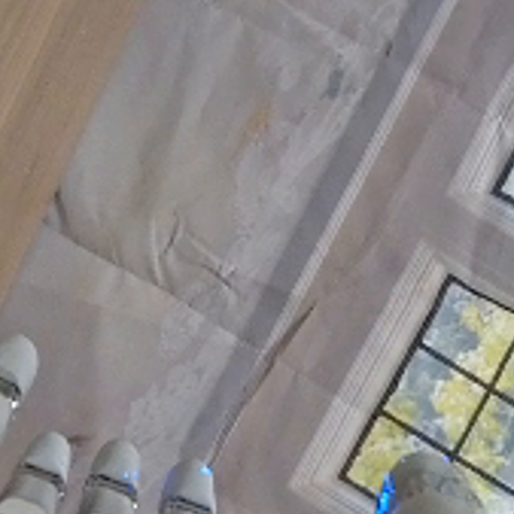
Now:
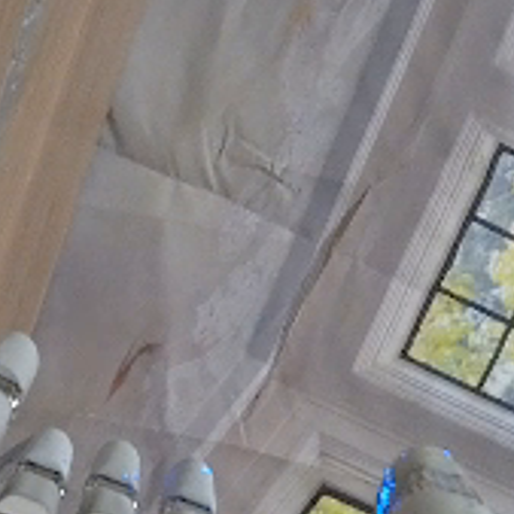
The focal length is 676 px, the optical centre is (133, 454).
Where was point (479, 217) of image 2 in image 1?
[425, 344]
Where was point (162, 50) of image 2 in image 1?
[116, 139]
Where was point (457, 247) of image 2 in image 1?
[402, 372]
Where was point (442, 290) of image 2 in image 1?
[385, 414]
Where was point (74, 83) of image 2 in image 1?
[3, 162]
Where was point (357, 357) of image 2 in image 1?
[294, 473]
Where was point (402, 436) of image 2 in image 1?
out of view
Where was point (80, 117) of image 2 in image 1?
[14, 196]
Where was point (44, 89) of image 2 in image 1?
out of view
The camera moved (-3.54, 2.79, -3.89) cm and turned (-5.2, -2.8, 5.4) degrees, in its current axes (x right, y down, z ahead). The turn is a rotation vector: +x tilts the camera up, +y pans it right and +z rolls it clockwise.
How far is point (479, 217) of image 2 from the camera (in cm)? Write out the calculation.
Match in image 1: (425, 344)
Lens distortion: small, but non-square pixels can throw off triangulation
Depth ≈ 53.6 cm
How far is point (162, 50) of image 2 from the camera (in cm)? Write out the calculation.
Match in image 1: (116, 139)
Lens distortion: small, but non-square pixels can throw off triangulation
Depth ≈ 54.0 cm
